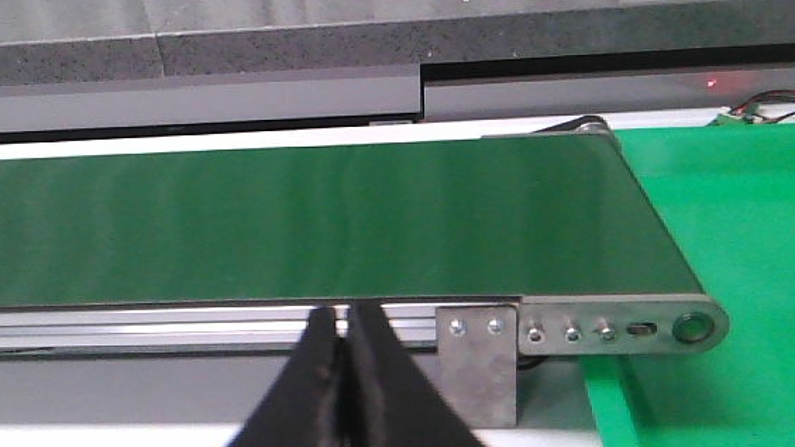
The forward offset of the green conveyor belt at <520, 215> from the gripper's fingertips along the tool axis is 0.21 m.
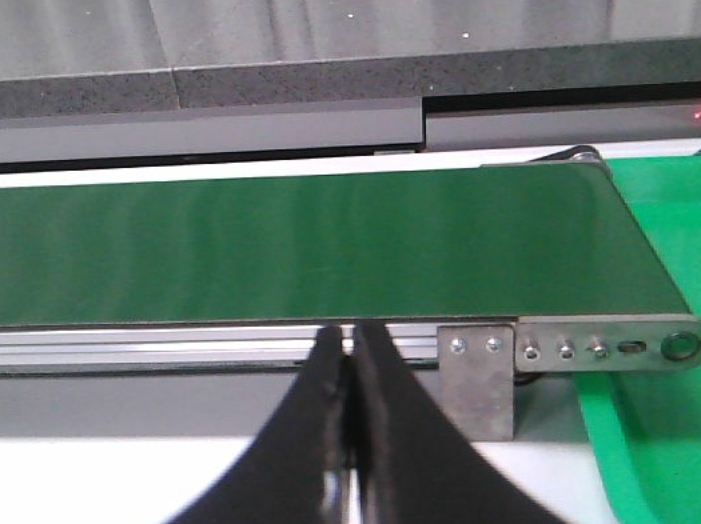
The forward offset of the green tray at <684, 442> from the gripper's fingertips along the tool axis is 0.14 m.
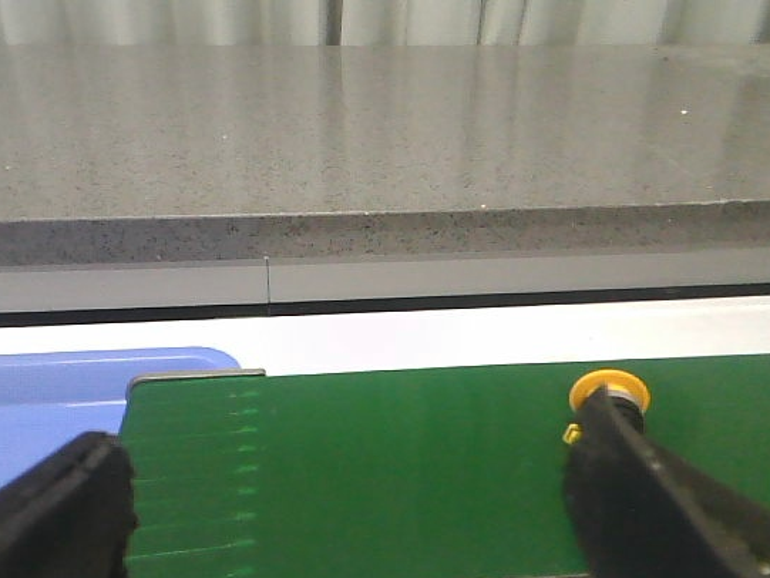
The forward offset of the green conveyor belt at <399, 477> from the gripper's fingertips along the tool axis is 0.20 m.
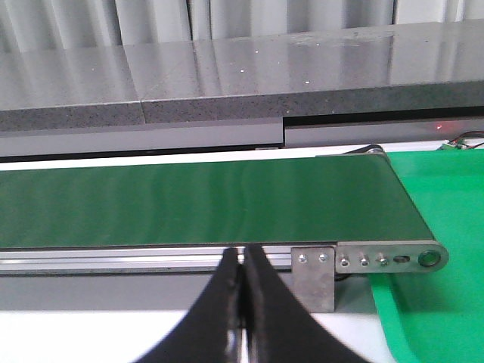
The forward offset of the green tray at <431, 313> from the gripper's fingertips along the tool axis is 0.14 m.
